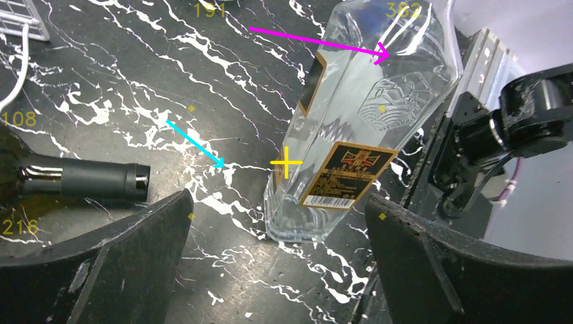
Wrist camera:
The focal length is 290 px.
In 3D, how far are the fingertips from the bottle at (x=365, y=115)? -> ~6.9 centimeters
